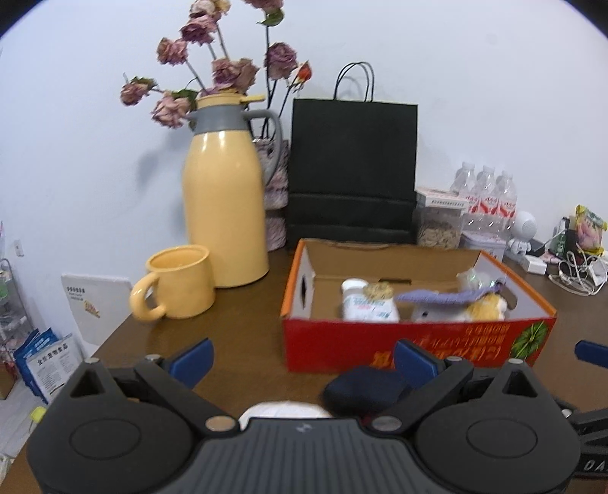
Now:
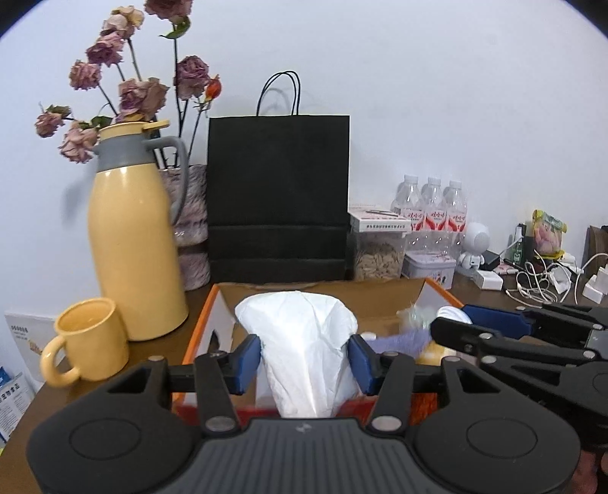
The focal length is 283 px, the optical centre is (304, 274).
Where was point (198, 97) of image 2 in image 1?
[286, 79]
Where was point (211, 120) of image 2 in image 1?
[295, 100]
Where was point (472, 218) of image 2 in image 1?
[521, 208]
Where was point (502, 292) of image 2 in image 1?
[545, 277]
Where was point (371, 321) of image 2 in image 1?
[433, 284]
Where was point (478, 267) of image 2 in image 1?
[525, 252]
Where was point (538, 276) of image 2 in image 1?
[578, 267]
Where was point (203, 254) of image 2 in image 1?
[281, 219]
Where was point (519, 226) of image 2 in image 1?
[563, 219]
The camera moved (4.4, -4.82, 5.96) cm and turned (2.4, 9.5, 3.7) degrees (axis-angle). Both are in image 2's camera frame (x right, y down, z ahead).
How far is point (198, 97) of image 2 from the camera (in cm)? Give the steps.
Same point in image 1: (286, 79)
Lens distortion: too large to triangulate
Depth ≈ 36.3 cm
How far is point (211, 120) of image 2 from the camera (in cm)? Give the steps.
Same point in image 1: (295, 100)
Lens distortion: too large to triangulate
Depth ≈ 43.3 cm
